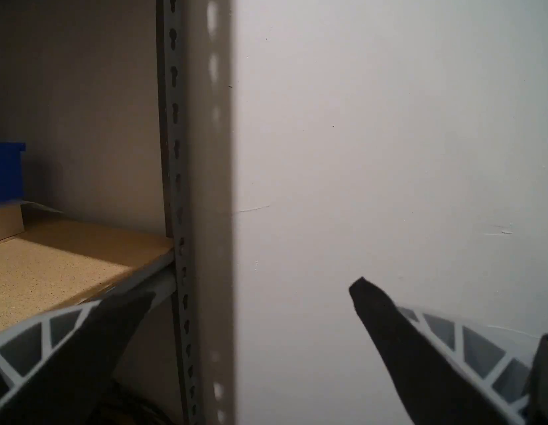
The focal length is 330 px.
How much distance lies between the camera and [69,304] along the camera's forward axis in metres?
0.240

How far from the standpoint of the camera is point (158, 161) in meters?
0.400

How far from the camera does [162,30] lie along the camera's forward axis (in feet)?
1.031

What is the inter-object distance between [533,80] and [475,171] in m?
0.100

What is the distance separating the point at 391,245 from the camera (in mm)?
345

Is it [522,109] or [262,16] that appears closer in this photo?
[522,109]

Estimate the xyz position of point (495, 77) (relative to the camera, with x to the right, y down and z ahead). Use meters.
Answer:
(0.204, -0.124, 0.276)

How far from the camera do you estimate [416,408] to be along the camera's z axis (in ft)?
0.243

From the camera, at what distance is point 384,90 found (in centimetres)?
30.8

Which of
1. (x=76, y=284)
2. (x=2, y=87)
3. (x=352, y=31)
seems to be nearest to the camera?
(x=76, y=284)

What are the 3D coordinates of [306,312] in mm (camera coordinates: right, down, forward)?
(41, 123, 396)

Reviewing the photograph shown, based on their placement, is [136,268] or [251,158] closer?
[136,268]

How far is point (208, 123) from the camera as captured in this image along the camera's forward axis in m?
0.370

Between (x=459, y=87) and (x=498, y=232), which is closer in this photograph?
(x=459, y=87)

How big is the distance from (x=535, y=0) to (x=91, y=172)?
1.832ft

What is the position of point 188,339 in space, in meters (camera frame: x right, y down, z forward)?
(-0.117, 0.176, 0.433)

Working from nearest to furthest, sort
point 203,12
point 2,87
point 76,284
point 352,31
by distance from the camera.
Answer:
point 76,284 < point 352,31 < point 203,12 < point 2,87

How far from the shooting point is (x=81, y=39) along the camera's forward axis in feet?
1.260

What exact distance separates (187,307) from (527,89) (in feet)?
1.473

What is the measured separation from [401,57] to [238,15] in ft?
0.569

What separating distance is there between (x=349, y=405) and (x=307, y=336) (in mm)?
118

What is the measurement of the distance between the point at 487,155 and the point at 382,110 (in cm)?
10.9

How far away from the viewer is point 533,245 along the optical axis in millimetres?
301
